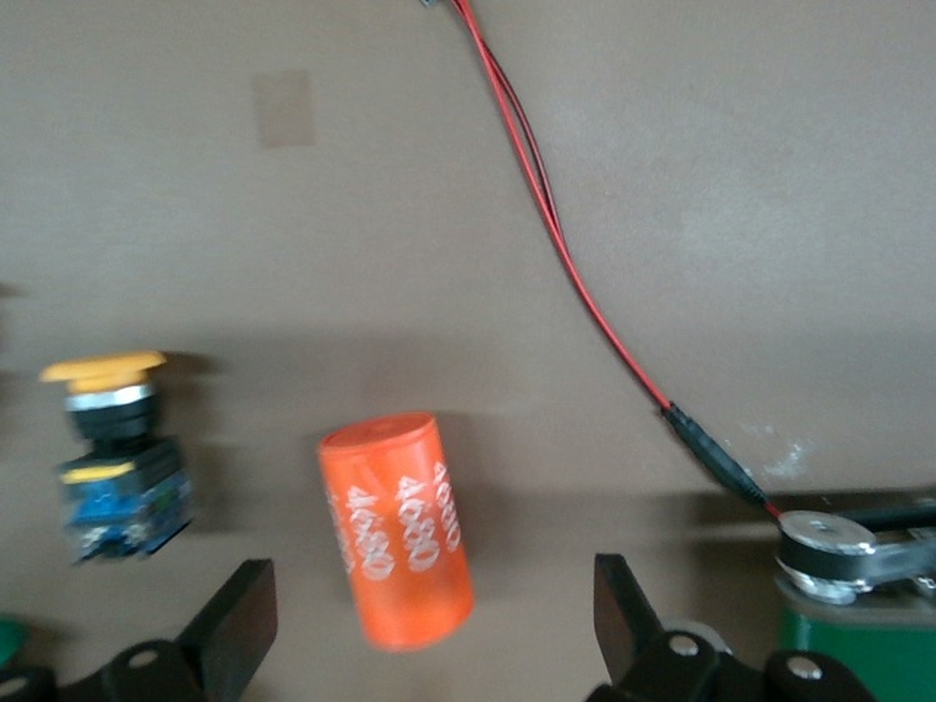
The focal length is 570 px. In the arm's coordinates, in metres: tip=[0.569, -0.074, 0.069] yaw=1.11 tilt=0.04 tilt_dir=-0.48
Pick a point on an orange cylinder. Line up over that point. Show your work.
Orange cylinder: at (398, 528)
Going straight down, the gripper lands at: (445, 504)
Offset right in the picture ≈ -0.017 m
Offset up in the picture ≈ -0.005 m
Picture right, in the arm's axes = (cos(yaw), sin(yaw)) = (cos(1.11), sin(1.11)) = (0.445, 0.896)
Picture up, in the arm's axes = (-sin(yaw), cos(yaw)) = (-0.896, 0.445)
Move = offset right × picture right + offset up × picture up = -0.017 × (0.445, 0.896) + (-0.005) × (-0.896, 0.445) = (-0.003, -0.017) m
Goal = tip + move = (0.569, -0.074) + (-0.003, -0.017) = (0.566, -0.091) m
Length of the move = √((-0.003)² + (-0.017)²) = 0.017 m
Already lined up (within 0.02 m)? 0.017 < 0.02, so yes
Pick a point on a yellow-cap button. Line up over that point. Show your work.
Yellow-cap button: at (114, 457)
Going straight down, the gripper lands at: (445, 504)
Offset right in the picture ≈ -0.126 m
Offset up in the picture ≈ 0.020 m
Picture right, in the arm's axes = (cos(yaw), sin(yaw)) = (cos(1.11), sin(1.11)) = (0.445, 0.896)
Picture up, in the arm's axes = (-sin(yaw), cos(yaw)) = (-0.896, 0.445)
Move = offset right × picture right + offset up × picture up = -0.126 × (0.445, 0.896) + 0.020 × (-0.896, 0.445) = (-0.074, -0.104) m
Goal = tip + move = (0.569, -0.074) + (-0.074, -0.104) = (0.495, -0.178) m
Length of the move = √((-0.074)² + (-0.104)²) = 0.128 m
Already lined up (within 0.02 m)? 0.128 ≥ 0.02, so no
